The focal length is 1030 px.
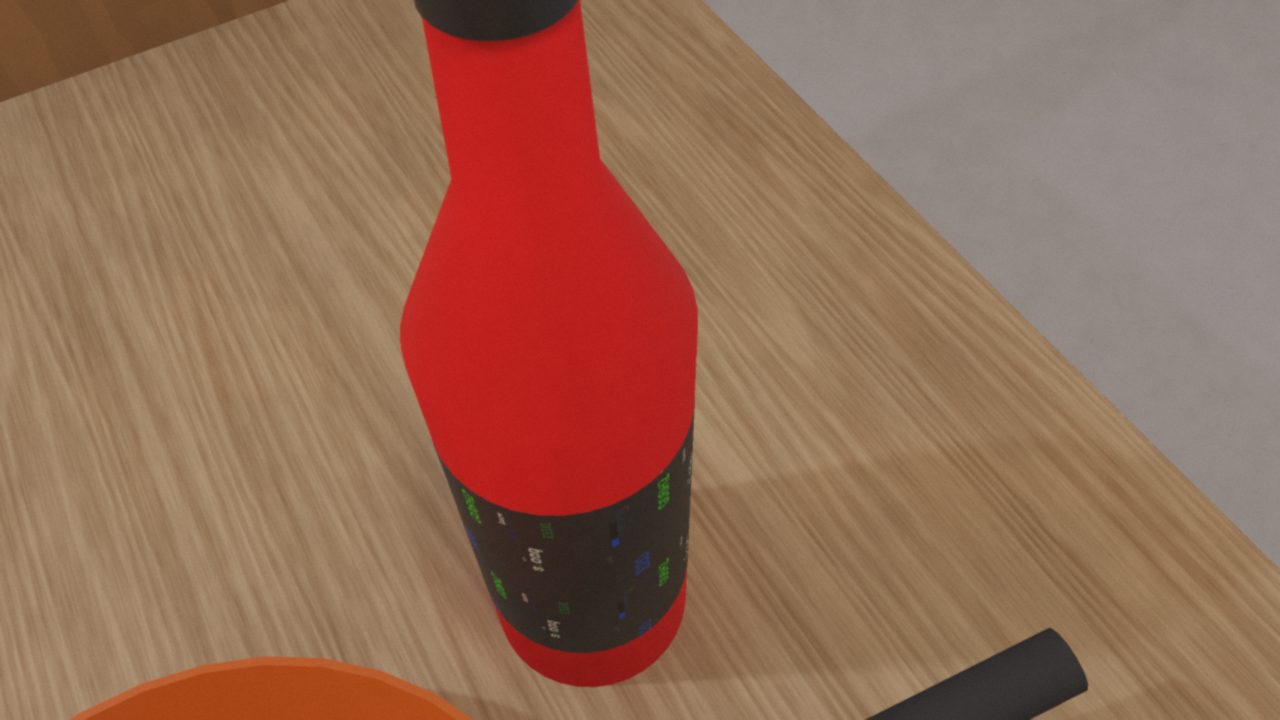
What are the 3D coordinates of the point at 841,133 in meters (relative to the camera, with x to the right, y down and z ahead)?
(0.311, -0.350, 1.593)

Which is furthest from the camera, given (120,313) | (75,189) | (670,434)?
(75,189)

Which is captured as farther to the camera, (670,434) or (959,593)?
(959,593)

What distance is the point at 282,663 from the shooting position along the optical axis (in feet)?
1.172

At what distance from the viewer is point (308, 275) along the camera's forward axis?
1.684 ft

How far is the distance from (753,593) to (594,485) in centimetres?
17.6

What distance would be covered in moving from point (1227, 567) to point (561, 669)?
0.889 feet

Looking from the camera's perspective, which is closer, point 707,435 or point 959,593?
point 959,593

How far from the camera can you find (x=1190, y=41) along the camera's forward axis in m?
1.698

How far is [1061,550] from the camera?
42.3 centimetres

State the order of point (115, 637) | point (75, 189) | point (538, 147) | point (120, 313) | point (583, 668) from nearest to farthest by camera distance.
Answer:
point (538, 147) < point (583, 668) < point (115, 637) < point (120, 313) < point (75, 189)

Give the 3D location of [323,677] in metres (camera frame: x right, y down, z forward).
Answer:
(-0.110, 0.110, 0.358)

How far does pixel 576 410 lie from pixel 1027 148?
1497 millimetres

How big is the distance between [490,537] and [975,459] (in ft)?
0.790

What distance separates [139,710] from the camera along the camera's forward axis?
1.163 ft

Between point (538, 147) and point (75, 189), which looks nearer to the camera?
point (538, 147)

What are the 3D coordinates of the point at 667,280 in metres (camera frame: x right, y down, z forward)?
(0.007, -0.019, 0.246)

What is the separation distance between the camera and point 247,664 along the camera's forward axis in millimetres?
357

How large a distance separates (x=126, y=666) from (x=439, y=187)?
0.271m

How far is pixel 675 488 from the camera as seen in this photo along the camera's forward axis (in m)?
0.298

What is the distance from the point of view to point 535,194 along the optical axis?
8.03 inches

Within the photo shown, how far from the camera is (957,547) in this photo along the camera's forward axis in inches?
16.72
